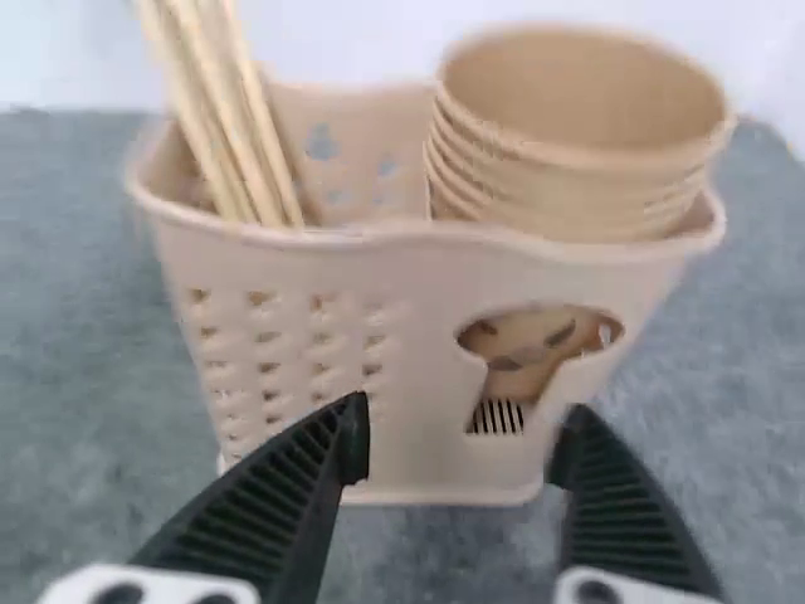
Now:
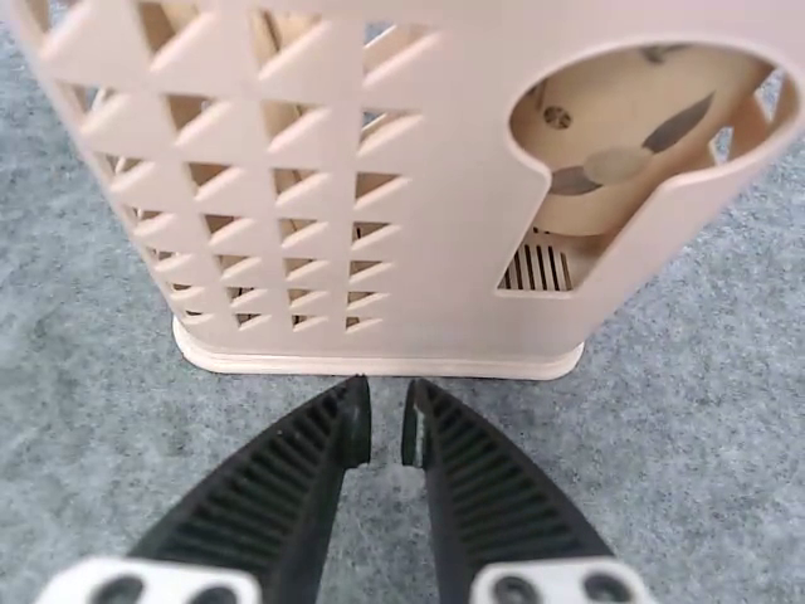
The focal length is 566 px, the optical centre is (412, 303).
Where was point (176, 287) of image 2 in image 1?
[232, 443]
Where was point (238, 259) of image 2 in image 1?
[279, 423]
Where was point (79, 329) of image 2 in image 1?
[146, 474]
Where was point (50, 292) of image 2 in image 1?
[124, 444]
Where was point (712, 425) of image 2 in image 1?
hidden
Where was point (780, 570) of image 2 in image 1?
out of view
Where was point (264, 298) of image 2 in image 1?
hidden
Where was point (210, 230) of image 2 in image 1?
[263, 407]
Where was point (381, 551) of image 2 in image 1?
out of view
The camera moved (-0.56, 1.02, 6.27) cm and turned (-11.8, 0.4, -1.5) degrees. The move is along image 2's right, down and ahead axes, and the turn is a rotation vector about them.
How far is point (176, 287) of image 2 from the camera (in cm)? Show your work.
Match in image 1: (232, 443)
Lens distortion: small
With the camera's turn undone = (232, 443) rotated by (11.8, -0.4, 1.5) degrees = (231, 319)
Disparity in x = 231 − 176 = 55 px
Pixels from centre = 231 − 412 = -181 px
Depth = (focal length × move right − pixels from centre × move ahead) / disparity = (566 × (-0.56) − (-181) × 6.27) / 55 = (-316.96 − (-1134.87)) / 55 = 817.91 / 55 = 14.9 cm
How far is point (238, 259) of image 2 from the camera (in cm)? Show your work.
Match in image 1: (279, 423)
Lens distortion: small
With the camera's turn undone = (279, 423) rotated by (11.8, -0.4, 1.5) degrees = (276, 301)
Disparity in y = 301 − 259 = 42 px
Pixels from centre = 301 − 303 = -2 px
Depth = (focal length × move down − pixels from centre × move ahead) / disparity = (566 × 1.02 − (-2) × 6.27) / 42 = (577.32 − (-12.54)) / 42 = 589.86 / 42 = 14.0 cm
